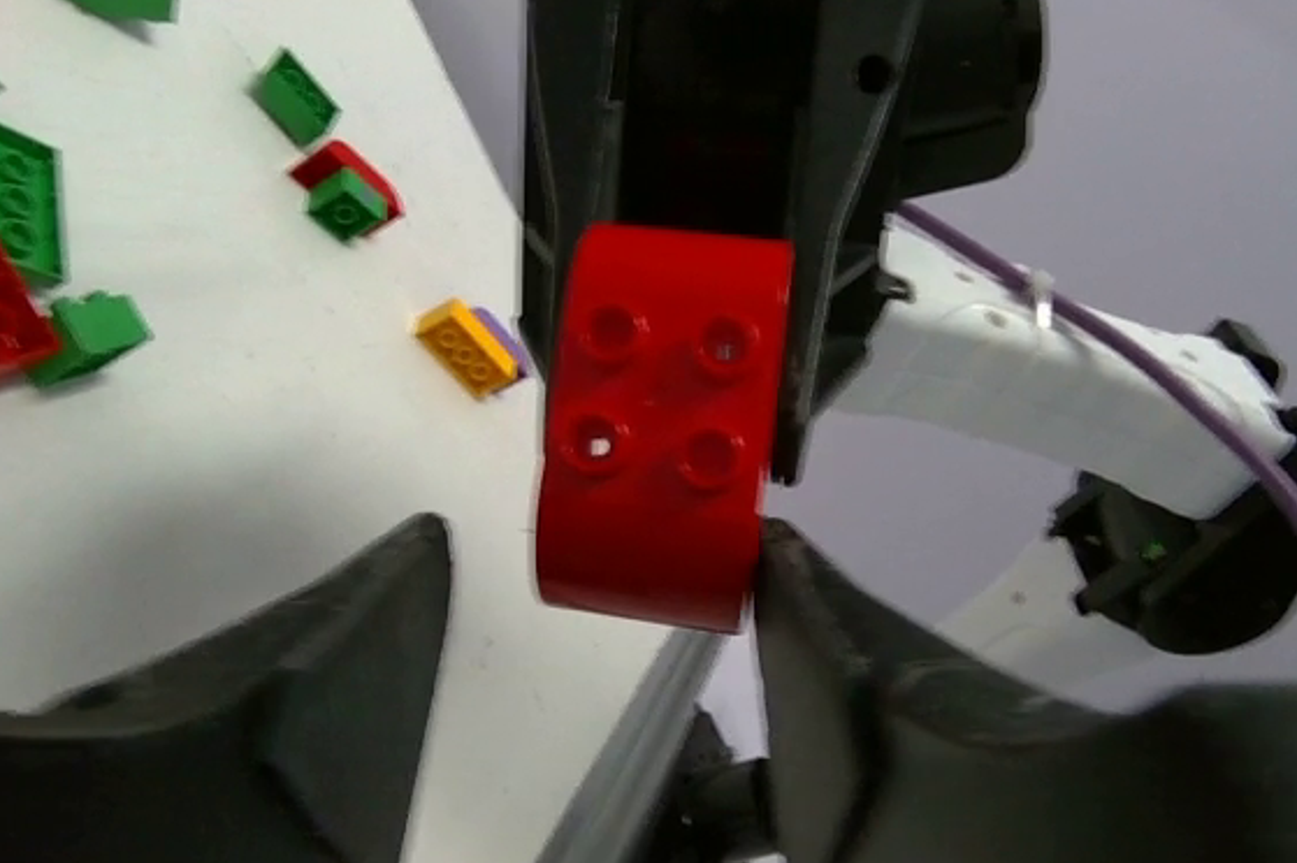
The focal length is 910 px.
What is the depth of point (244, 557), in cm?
38.9
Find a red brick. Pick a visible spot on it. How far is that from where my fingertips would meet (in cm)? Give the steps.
Where the fingertips would meet: pixel (597, 536), depth: about 14.9 cm
Red brick: pixel (660, 425), depth: about 13.0 cm
Ahead = object depth - fingertip depth = 13.0 - 14.9 = -1.9 cm
Right of the fingertips: about 1.0 cm
Down from the fingertips: about -1.8 cm
Straight-line distance = sqrt(ahead^2 + right^2 + down^2) = sqrt((-1.9)^2 + 1.0^2 + (-1.8)^2) = 2.8 cm
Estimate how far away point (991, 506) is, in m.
0.803
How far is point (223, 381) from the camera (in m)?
0.418
